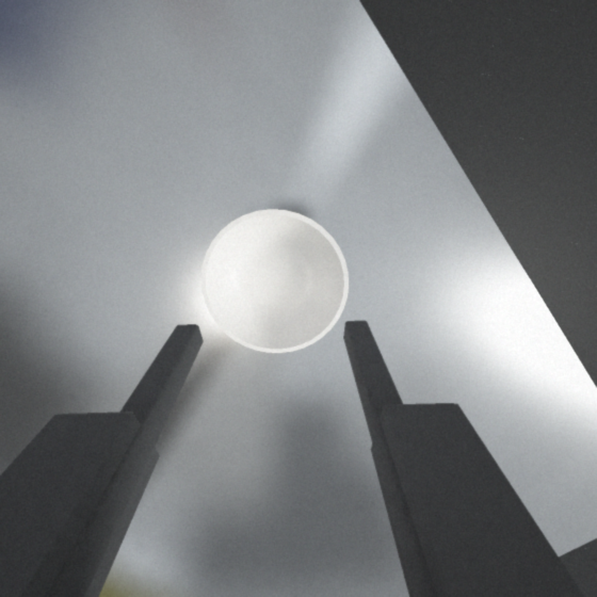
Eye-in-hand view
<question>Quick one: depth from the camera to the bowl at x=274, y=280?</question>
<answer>0.182 m</answer>
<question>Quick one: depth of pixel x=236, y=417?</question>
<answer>0.223 m</answer>
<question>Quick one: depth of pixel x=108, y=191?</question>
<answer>0.164 m</answer>
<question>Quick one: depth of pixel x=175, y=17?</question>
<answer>0.139 m</answer>
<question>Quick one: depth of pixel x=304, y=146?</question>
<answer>0.160 m</answer>
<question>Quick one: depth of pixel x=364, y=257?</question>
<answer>0.183 m</answer>
